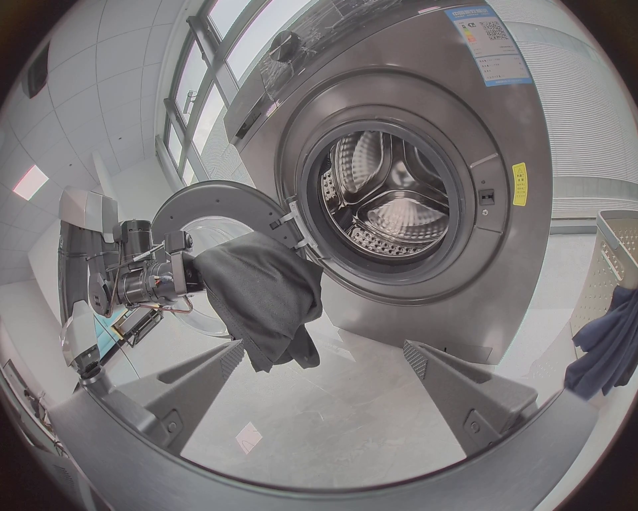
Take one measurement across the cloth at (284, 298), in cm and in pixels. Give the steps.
True size ≈ 11.4 cm
Edges: (224, 322), (320, 284)
Size in the image = √((320 - 224)² + (322 - 284)²) = 103 px
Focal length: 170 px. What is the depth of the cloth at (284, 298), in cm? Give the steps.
Depth = focal length × true size / size in the image = 170 × 11.4 / 103 = 18.8 cm
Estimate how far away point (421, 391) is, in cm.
35.2
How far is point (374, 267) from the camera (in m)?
0.40
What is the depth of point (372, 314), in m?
0.47
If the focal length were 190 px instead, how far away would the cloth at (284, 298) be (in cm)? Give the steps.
Depth = focal length × true size / size in the image = 190 × 11.4 / 103 = 21.0 cm
